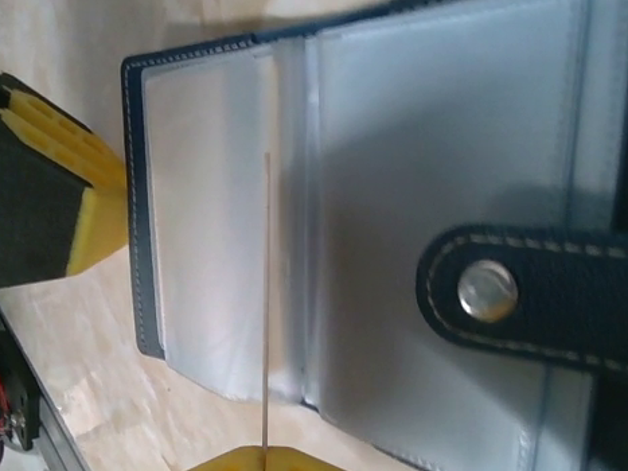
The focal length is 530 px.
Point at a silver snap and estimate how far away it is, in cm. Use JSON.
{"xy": [487, 292], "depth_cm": 9.2}
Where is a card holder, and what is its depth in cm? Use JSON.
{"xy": [457, 147], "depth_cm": 10.0}
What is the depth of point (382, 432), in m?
0.125
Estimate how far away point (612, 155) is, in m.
0.081
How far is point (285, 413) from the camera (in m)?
0.168
